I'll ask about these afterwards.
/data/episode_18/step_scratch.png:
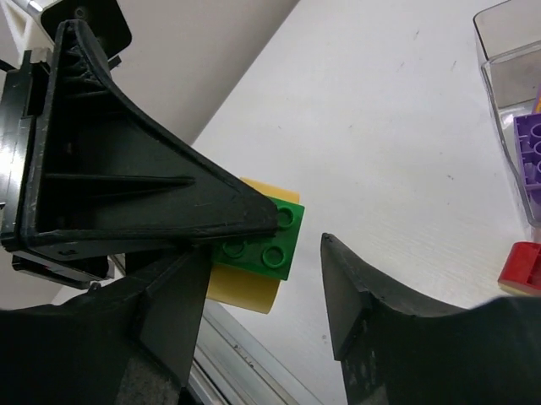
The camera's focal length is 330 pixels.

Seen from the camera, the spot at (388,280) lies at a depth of 93 mm.
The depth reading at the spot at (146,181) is 122 mm.
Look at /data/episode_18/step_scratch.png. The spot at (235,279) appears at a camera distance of 143 mm.
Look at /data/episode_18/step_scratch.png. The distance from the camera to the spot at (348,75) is 478 mm.
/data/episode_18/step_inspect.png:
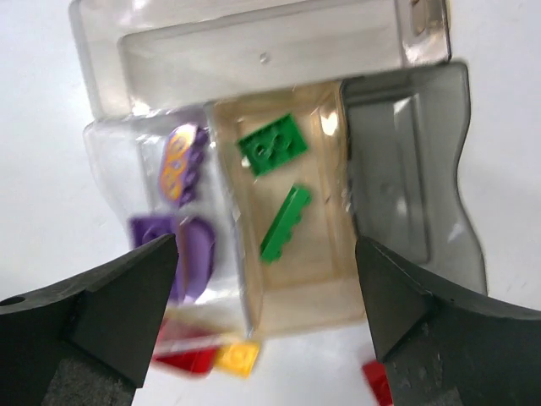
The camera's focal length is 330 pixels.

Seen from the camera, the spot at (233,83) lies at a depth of 267 mm.
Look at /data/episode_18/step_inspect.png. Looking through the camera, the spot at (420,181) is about 277 mm away.
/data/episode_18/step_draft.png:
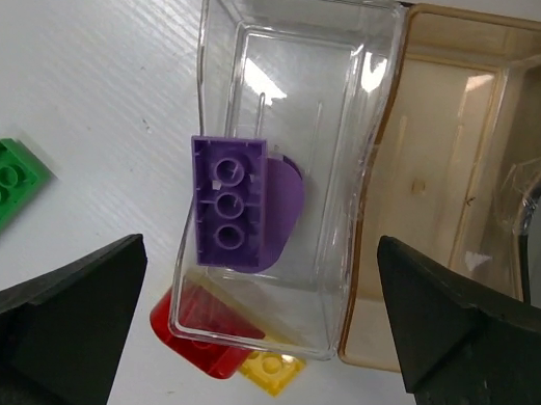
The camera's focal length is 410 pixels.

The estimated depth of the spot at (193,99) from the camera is 232 mm.
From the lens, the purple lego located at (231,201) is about 188 mm away.
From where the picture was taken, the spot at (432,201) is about 237 mm away.
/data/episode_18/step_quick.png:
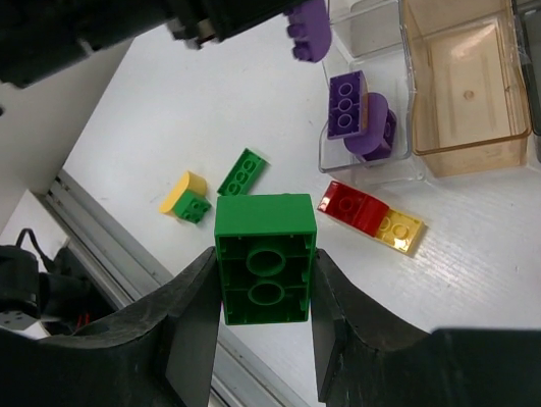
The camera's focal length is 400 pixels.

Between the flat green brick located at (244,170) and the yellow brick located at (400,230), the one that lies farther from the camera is the flat green brick.
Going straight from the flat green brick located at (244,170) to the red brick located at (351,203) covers 155 mm.
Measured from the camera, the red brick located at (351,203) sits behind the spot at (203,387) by 255 mm.
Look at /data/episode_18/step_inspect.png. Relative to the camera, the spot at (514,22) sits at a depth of 264 mm.
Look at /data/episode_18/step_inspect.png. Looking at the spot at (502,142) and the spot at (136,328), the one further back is the spot at (502,142).
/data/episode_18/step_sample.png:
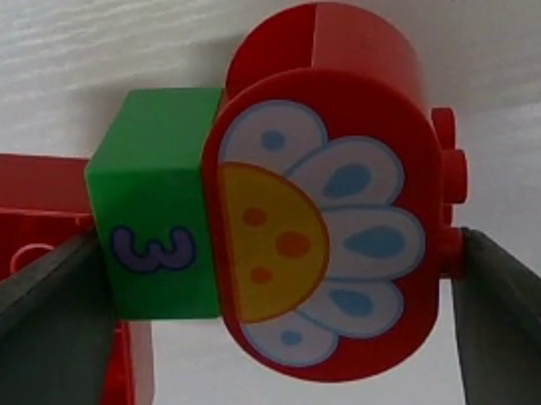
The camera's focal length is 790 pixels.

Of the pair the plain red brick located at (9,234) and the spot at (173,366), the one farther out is the spot at (173,366).
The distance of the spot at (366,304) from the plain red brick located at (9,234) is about 71 mm.
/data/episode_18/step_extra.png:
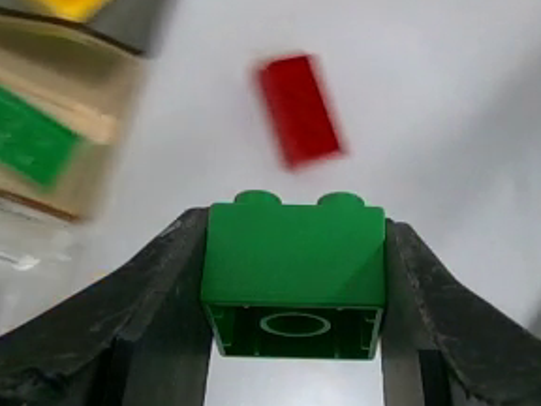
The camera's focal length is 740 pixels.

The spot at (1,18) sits 321 mm from the camera.
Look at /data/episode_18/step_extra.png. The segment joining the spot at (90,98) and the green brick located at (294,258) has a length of 268 mm.
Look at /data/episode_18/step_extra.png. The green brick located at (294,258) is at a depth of 130 mm.
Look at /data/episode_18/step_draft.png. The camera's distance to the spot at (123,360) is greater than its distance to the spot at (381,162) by 39 mm.
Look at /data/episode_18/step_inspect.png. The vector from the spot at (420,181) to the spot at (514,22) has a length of 146 mm.
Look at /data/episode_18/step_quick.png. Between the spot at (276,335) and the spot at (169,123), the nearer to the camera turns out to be the spot at (276,335).
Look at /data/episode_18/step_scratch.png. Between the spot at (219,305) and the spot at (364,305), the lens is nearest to the spot at (364,305).
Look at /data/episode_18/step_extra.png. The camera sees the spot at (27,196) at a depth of 348 mm.
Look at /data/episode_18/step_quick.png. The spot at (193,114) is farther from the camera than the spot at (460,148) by 271 mm.
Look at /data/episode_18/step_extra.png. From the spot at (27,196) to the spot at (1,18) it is 81 mm.
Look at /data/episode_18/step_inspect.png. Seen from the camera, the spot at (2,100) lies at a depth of 266 mm.
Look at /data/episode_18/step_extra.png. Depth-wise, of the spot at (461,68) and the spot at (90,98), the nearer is the spot at (90,98).
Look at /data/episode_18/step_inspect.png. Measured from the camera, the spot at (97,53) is 262 mm away.
